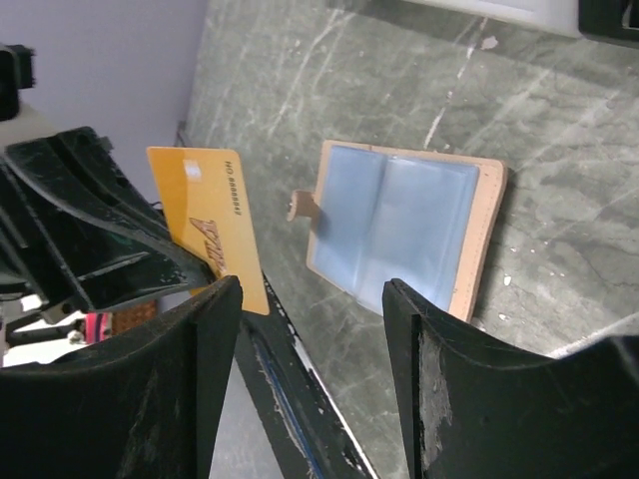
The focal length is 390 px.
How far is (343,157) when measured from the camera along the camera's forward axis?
0.919ft

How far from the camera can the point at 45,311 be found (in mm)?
214

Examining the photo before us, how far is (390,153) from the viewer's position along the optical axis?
0.811 ft

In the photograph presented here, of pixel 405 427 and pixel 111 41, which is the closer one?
pixel 405 427

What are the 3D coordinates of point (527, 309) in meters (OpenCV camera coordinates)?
(0.091, 0.033, 0.177)

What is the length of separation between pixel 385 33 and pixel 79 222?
220 millimetres

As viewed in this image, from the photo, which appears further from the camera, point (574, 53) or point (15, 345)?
point (15, 345)

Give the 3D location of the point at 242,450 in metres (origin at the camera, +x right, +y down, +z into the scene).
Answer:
(-0.095, 0.239, 0.435)

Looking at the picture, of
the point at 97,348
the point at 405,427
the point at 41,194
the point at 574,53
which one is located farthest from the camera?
the point at 41,194

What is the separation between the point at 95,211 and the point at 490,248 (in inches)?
7.97

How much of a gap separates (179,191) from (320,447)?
23.7 cm

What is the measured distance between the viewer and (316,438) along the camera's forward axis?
1.039 ft

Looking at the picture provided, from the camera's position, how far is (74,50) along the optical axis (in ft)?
1.778

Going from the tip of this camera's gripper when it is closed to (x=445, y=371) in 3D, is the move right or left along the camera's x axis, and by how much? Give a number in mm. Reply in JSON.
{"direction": "right", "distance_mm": 25}

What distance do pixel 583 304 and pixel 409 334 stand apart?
0.331 ft

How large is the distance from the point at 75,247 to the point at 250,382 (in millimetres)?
256

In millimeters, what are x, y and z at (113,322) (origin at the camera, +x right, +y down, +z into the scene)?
(-408, 165, 744)

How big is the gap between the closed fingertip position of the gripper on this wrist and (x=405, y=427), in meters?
0.060

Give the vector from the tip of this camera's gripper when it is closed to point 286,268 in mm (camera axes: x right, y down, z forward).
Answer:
(-35, 13, 215)

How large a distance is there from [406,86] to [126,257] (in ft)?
0.630

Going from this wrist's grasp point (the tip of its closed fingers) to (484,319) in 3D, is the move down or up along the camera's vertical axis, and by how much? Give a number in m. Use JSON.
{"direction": "down", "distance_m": 0.025}

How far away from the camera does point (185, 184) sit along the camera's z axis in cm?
18.0

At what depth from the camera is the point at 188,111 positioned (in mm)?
666

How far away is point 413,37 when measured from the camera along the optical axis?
237mm

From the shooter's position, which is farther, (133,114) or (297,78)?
(133,114)

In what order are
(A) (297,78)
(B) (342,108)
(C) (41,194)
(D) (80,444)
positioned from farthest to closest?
(A) (297,78) > (B) (342,108) > (C) (41,194) > (D) (80,444)

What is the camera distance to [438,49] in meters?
0.221
